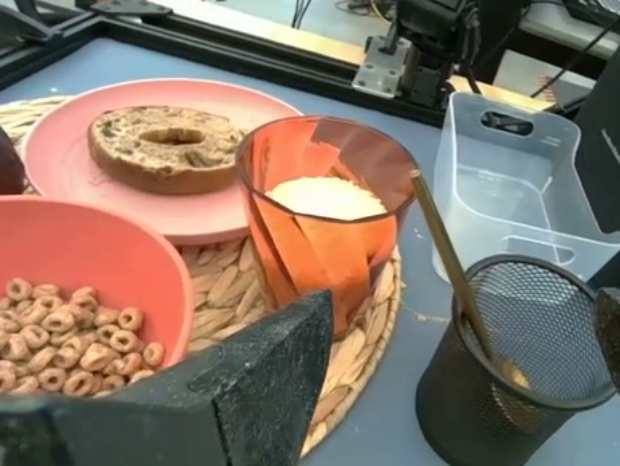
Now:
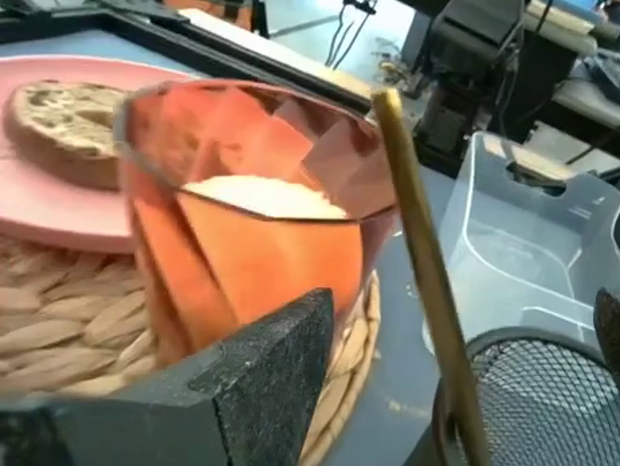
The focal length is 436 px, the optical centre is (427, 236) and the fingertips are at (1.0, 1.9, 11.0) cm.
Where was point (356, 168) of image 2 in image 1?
[376, 157]
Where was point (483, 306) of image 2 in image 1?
[475, 240]
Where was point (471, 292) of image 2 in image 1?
[463, 230]
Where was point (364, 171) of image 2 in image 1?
[382, 157]
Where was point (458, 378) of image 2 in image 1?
[463, 293]
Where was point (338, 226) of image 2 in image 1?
[381, 218]
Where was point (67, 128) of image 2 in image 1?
[142, 152]
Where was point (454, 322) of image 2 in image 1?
[456, 260]
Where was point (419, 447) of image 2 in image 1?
[445, 337]
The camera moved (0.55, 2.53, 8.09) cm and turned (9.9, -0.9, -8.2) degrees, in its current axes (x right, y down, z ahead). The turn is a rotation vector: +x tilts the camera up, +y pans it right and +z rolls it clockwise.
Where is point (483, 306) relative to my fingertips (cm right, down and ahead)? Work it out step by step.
In image 1: (475, 240)
Lens distortion: small, but the parallax is too slight for a reliable depth
Depth by eye ~ 22.0 cm
Right of the camera = (x - centre x) * depth / focal length = (483 - 427) * 22.0 / 436 = 2.8 cm
Down from the camera = (y - centre y) * depth / focal length = (306 - 236) * 22.0 / 436 = 3.5 cm
From the fingertips = (right, down, depth) - fingertips = (2.8, 3.5, 22.0) - (1.0, 1.9, 11.0) = (1.8, 1.6, 11.0) cm
Between the fingers? no
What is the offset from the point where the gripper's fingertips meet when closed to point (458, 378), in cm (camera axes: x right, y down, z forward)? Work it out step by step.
In image 1: (463, 293)
Lens distortion: small
Without the rotation = (463, 293) rotated by (-9.9, 0.9, 8.2) degrees = (457, 377)
Shift in x = 457 - 458 = -1 px, too small to triangulate
Depth by eye ~ 10.0 cm
Right of the camera = (x - centre x) * depth / focal length = (458 - 427) * 10.0 / 436 = 0.7 cm
Down from the camera = (y - centre y) * depth / focal length = (378 - 236) * 10.0 / 436 = 3.3 cm
From the fingertips = (right, down, depth) - fingertips = (0.7, 3.3, 10.0) - (1.0, 1.9, 11.0) = (-0.3, 1.4, -1.0) cm
Between the fingers? yes
